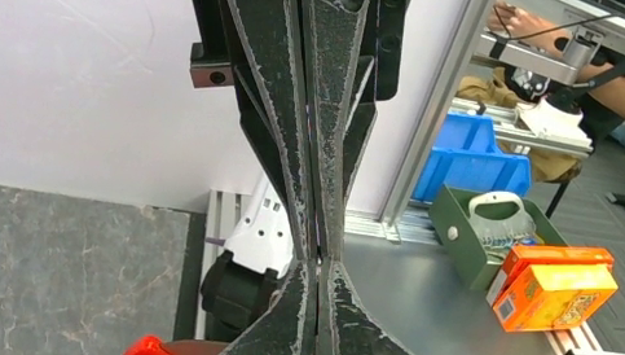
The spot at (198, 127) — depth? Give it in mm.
819 millimetres

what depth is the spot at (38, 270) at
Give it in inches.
26.5 inches

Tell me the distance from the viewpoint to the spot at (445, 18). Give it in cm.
75.7 centimetres

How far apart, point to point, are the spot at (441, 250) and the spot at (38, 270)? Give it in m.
0.592 metres

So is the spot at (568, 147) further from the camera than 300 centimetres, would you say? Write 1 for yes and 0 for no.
0

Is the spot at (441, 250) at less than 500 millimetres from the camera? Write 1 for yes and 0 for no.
0

